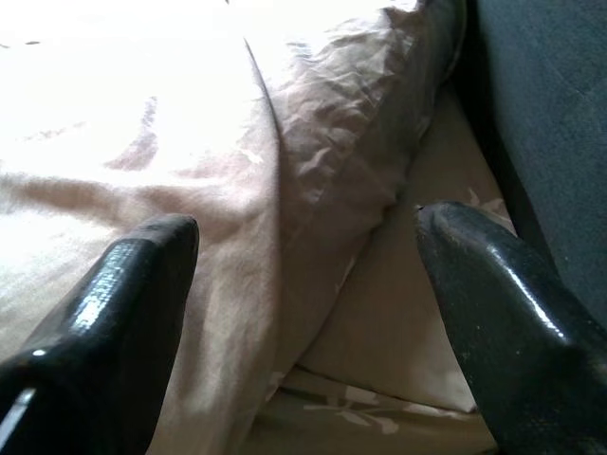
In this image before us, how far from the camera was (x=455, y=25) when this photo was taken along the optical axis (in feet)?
1.281

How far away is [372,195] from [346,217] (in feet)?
0.120

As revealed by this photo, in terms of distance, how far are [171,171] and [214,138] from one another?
0.031m

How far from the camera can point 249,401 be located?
0.156 m

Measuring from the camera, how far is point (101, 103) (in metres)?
0.239

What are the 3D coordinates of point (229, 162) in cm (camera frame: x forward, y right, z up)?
(18.8, -3.8, 2.9)

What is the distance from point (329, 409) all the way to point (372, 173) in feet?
0.518

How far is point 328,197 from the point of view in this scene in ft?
0.739

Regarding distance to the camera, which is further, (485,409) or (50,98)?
(50,98)

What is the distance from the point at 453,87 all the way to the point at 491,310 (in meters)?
0.436

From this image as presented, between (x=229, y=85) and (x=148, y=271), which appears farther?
(x=229, y=85)

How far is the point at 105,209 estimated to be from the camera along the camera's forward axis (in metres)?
0.167

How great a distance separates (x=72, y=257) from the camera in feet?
0.504

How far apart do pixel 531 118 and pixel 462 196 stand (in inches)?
3.32

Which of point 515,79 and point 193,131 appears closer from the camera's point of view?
point 193,131

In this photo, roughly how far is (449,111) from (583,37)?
6.72 inches

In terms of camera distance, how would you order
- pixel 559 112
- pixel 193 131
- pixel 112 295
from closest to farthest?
pixel 112 295, pixel 193 131, pixel 559 112

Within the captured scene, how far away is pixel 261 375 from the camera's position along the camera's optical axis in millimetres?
158

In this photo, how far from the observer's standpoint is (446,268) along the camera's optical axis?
86 millimetres

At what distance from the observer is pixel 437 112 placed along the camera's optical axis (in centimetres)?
41.7

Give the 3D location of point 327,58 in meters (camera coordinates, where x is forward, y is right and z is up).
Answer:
(0.271, 0.015, 0.115)

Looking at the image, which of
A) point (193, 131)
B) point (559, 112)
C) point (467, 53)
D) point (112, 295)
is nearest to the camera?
point (112, 295)

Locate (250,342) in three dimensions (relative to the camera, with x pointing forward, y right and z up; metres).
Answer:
(0.155, -0.022, -0.049)
